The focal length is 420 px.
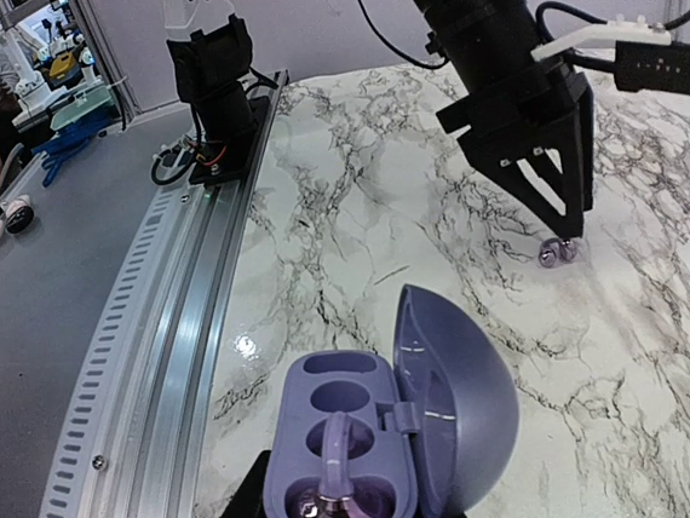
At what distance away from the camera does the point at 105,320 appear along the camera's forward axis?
316 millimetres

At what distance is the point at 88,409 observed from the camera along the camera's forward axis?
0.254 metres

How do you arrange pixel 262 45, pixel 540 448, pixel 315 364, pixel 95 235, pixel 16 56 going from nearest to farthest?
pixel 315 364, pixel 540 448, pixel 95 235, pixel 262 45, pixel 16 56

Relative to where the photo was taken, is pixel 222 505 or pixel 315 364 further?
pixel 222 505

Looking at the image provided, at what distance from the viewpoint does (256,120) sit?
0.494m

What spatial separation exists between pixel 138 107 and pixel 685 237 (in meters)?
0.799

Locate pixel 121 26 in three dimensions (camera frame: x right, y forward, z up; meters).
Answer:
(-0.369, 0.549, 0.386)

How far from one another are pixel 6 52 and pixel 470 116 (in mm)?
1348

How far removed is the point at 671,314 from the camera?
0.216m

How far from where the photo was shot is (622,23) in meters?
0.150

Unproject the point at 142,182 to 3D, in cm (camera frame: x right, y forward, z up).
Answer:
(-25.3, 47.4, 9.6)

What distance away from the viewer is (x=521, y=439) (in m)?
0.192

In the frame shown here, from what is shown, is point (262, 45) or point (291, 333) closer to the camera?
point (291, 333)

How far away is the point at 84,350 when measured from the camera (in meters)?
0.296

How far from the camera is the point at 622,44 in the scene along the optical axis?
150 mm

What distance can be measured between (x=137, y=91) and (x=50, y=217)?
290 mm

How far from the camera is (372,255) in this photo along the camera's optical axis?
1.007 ft

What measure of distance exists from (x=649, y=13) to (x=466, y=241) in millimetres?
692

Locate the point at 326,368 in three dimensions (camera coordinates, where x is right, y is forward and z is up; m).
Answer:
(-0.005, 0.104, -0.028)

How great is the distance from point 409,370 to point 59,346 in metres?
0.346

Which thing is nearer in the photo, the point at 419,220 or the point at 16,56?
the point at 419,220

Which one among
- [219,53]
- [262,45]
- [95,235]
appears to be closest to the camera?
[219,53]

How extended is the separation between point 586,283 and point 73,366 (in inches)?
15.54
